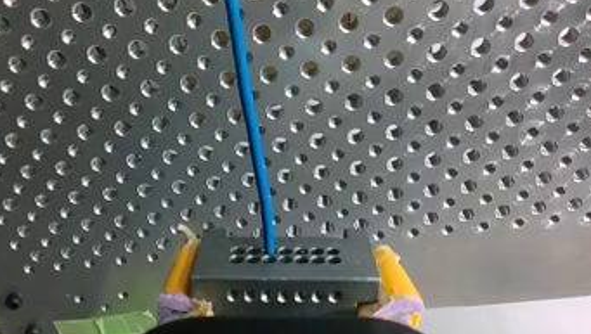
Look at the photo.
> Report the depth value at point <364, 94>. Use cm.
26.3 cm
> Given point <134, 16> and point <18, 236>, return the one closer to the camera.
point <134, 16>
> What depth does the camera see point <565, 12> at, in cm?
24.3 cm
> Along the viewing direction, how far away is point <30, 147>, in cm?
27.7 cm
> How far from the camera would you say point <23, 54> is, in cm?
24.9 cm
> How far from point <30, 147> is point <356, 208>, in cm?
18.2 cm
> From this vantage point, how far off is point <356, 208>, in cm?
30.1 cm
